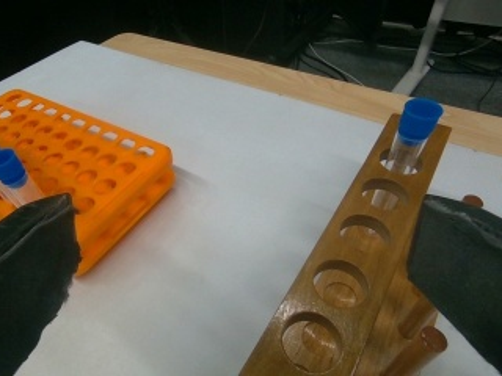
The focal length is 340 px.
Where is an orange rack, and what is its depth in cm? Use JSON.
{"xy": [93, 160], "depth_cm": 28.5}
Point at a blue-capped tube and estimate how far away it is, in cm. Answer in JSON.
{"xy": [5, 166], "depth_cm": 18.4}
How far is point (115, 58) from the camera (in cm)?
53.5
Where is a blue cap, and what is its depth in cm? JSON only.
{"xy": [422, 110], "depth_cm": 15.9}
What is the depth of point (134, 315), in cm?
23.7
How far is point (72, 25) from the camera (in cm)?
122.3
